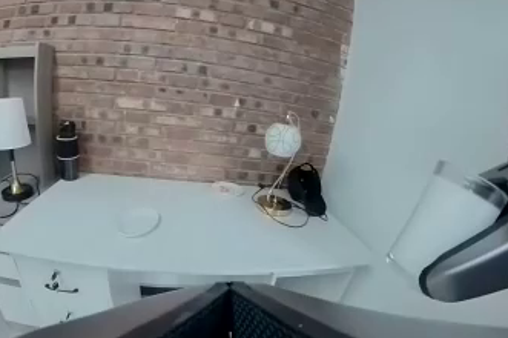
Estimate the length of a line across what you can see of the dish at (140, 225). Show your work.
Real size ~ 12.7 cm
Opposite edges: (118, 222), (158, 222)
Size in the image = 158 - 118 = 40 px
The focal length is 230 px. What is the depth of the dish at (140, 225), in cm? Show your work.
Depth = focal length * real size / size in the image = 230 * 12.7 / 40 = 73.0 cm
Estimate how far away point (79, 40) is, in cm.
80.9
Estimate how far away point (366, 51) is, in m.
0.902
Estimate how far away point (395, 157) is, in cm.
75.0
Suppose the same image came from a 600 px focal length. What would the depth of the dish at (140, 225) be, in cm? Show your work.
Depth = focal length * real size / size in the image = 600 * 12.7 / 40 = 190.5 cm
